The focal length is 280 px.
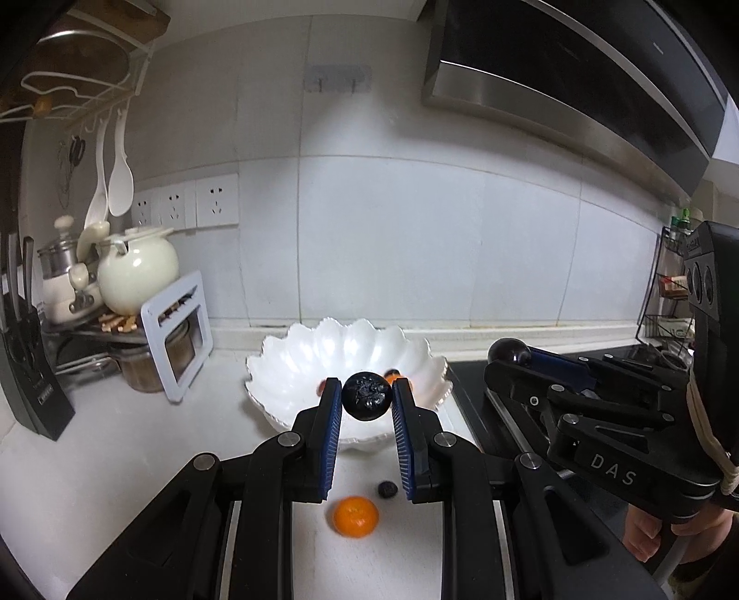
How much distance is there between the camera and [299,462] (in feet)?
0.231

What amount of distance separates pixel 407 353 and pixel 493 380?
32.5 centimetres

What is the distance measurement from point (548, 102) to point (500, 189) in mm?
203

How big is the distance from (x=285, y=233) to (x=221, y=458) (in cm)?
36.8

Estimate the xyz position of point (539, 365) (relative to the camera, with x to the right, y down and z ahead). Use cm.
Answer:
(10.7, 3.2, 15.1)

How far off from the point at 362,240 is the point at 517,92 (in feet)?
1.215

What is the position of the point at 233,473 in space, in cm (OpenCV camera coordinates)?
(-3.7, 4.4, 6.3)

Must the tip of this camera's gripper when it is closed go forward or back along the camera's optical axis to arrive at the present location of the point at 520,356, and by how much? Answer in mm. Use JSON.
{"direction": "forward", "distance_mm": 20}

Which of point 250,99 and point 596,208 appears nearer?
point 250,99

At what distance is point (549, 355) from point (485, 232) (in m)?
0.400

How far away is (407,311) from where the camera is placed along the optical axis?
0.544 metres

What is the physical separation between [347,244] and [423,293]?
0.560 feet

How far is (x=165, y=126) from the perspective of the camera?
349 mm

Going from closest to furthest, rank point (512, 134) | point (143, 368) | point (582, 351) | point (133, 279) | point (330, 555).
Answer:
point (330, 555)
point (133, 279)
point (143, 368)
point (512, 134)
point (582, 351)

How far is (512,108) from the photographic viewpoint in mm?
312

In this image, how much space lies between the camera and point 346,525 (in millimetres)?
207

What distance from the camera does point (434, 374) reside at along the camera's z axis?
407mm

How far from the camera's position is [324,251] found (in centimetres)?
48.5

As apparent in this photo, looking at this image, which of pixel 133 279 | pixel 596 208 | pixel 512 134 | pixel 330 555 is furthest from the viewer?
pixel 596 208

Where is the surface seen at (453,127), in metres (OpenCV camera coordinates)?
(0.153, -0.328, 0.405)

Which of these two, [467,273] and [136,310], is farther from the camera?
[467,273]

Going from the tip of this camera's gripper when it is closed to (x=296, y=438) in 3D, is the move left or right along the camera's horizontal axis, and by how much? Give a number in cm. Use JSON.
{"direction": "left", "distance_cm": 2.0}

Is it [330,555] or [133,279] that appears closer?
[330,555]

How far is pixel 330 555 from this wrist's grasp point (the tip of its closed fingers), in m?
0.209

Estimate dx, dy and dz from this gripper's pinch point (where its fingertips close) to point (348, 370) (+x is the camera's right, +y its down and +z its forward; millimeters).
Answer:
(-29, 62, 348)

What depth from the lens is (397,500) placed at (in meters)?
0.262

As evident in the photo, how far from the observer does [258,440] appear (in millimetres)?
330
